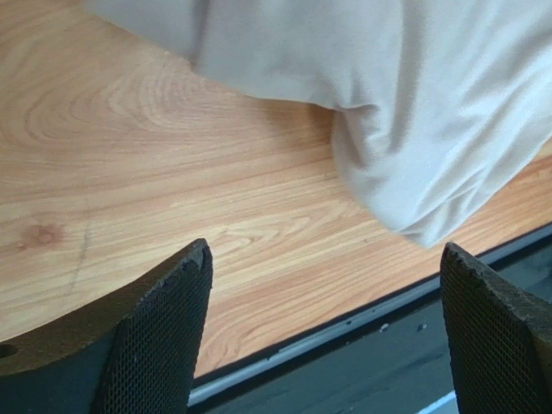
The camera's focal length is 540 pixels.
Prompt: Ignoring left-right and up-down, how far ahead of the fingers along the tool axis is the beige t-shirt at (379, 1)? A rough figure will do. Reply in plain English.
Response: In the gripper's forward direction, the gap from the tips to the beige t-shirt at (379, 1) measures 4 inches.

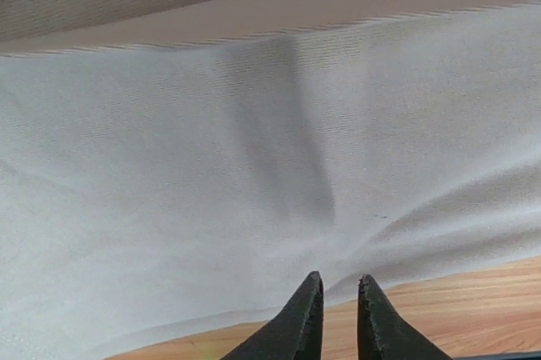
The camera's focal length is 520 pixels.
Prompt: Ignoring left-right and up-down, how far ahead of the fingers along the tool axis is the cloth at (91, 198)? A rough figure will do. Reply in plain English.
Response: In the gripper's forward direction, the gap from the tips to the cloth at (91, 198) measures 1 inch.

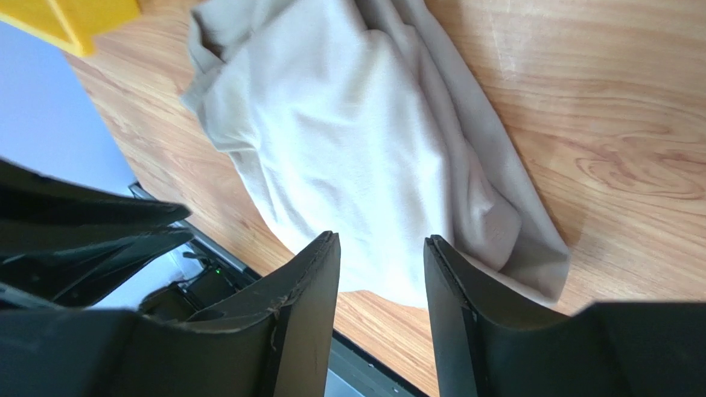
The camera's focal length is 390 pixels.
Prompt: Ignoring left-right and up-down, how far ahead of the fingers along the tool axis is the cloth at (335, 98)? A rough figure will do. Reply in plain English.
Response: In the gripper's forward direction, the gap from the tips to the cloth at (335, 98) measures 3 inches.

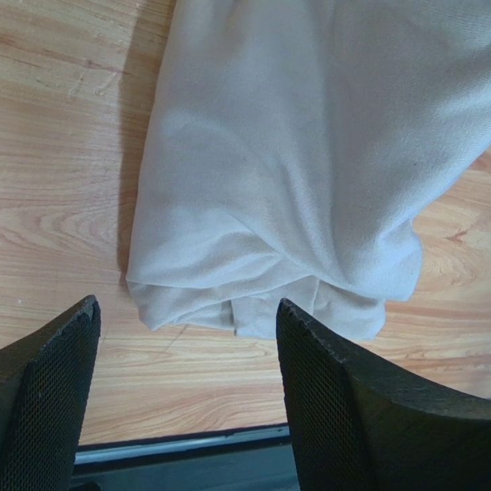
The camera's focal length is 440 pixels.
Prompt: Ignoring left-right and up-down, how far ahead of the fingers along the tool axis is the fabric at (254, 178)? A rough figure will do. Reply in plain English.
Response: In the gripper's forward direction, the gap from the tips to the fabric at (254, 178) measures 4 inches.

